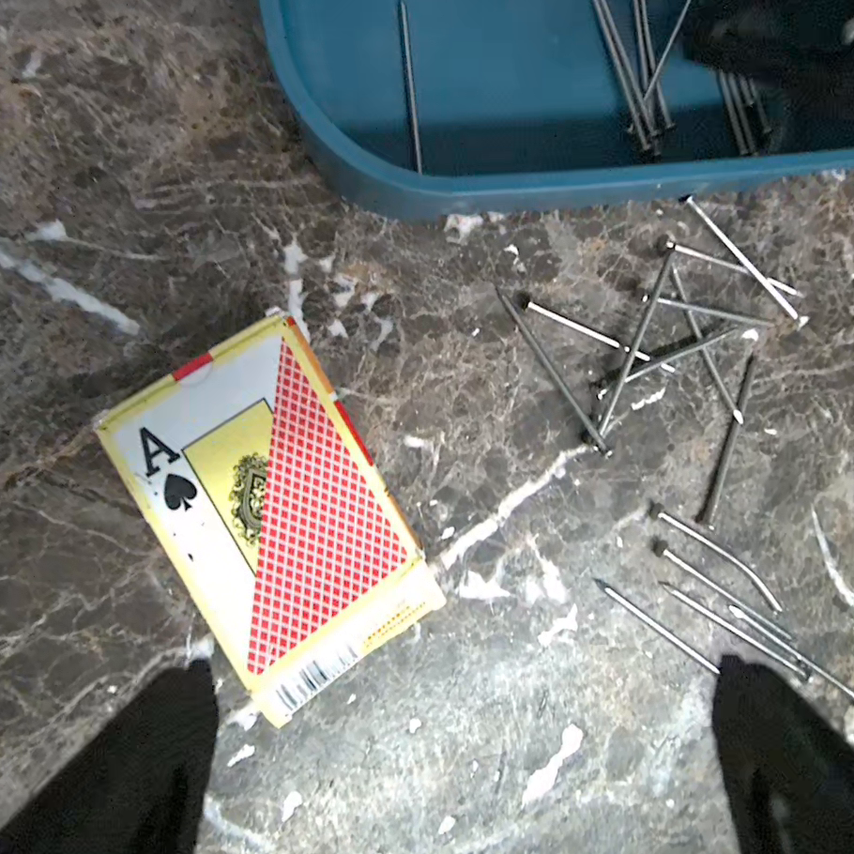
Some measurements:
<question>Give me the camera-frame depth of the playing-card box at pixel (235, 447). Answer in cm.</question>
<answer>20.1 cm</answer>
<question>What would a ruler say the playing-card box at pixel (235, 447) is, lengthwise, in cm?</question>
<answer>10.4 cm</answer>
